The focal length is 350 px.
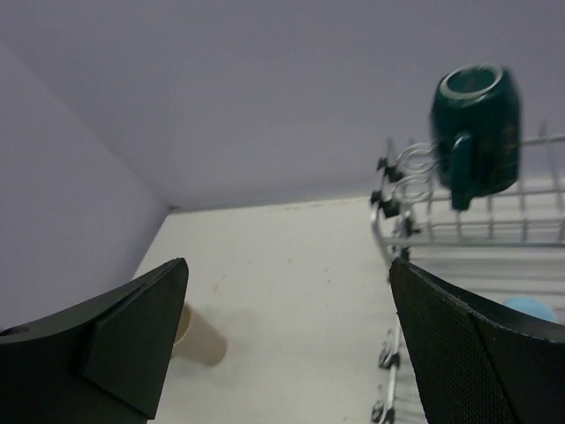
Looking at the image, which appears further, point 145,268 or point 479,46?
point 145,268

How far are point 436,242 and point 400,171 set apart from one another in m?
0.10

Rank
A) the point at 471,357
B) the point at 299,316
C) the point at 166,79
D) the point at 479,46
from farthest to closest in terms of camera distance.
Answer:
the point at 166,79
the point at 299,316
the point at 479,46
the point at 471,357

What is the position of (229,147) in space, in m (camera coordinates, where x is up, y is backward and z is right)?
(0.159, -0.796, -0.136)

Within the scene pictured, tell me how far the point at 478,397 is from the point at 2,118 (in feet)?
3.10

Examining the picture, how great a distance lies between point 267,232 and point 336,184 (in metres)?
0.19

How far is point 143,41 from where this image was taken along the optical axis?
0.63 meters

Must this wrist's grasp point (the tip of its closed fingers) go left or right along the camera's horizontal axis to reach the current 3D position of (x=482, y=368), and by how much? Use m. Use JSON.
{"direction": "right", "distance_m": 0.045}

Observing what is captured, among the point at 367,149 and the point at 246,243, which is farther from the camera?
the point at 246,243

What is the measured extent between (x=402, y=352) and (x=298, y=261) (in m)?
0.29

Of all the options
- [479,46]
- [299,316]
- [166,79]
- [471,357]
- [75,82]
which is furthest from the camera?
[75,82]

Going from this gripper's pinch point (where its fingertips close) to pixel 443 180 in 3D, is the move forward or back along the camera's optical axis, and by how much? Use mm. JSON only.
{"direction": "forward", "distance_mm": 202}

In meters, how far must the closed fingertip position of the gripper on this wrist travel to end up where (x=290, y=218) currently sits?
0.66

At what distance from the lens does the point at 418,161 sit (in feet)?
1.40

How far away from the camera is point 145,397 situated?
10.6 centimetres

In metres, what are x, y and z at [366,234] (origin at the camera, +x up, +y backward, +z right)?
(-0.034, -0.688, 0.153)

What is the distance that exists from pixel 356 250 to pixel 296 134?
0.26 metres

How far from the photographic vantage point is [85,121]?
861 millimetres

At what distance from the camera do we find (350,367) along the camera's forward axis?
54.1cm

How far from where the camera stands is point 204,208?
999 mm

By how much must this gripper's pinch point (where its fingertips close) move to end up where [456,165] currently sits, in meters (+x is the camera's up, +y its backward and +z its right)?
(0.064, -0.157, 0.150)

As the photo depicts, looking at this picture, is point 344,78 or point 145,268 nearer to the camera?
point 344,78

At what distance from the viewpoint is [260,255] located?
776mm

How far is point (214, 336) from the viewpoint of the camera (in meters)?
0.63

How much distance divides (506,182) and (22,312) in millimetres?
911

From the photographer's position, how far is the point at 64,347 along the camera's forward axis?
0.225ft

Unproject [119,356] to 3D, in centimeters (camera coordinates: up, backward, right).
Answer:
(-3.6, -9.0, -4.5)
